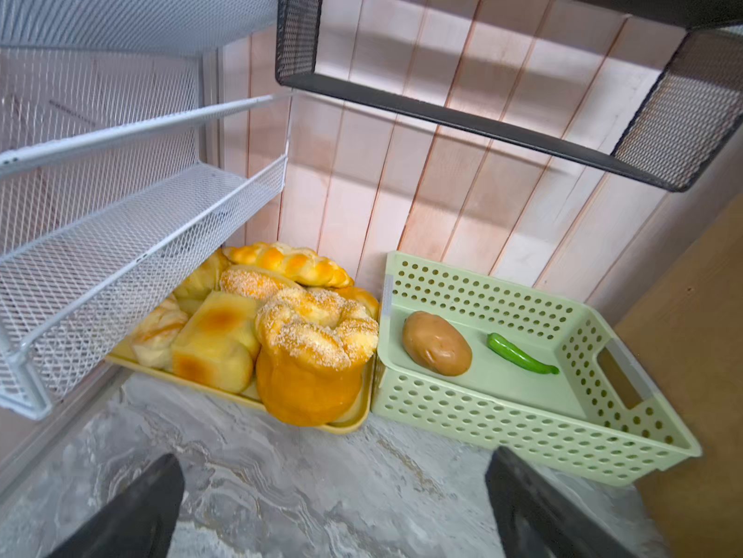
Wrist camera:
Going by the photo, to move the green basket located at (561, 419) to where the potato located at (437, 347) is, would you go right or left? left
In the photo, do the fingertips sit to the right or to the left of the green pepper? left
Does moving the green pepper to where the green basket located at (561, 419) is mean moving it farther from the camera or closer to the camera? closer
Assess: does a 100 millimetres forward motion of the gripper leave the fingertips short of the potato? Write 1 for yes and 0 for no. 1
